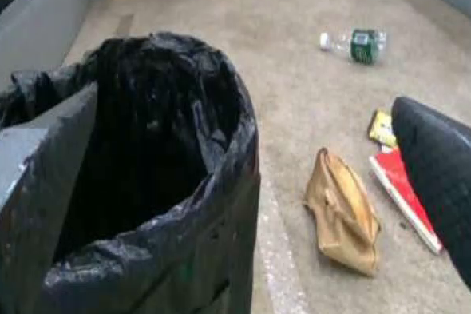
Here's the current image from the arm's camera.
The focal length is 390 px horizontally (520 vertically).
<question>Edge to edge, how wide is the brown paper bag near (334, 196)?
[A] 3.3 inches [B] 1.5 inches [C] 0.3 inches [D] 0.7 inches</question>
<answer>A</answer>
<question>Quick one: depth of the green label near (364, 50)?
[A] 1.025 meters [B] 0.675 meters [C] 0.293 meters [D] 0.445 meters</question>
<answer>A</answer>
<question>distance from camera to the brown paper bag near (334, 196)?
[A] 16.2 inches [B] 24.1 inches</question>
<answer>B</answer>
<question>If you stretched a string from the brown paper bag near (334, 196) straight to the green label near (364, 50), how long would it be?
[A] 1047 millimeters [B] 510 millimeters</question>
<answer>B</answer>
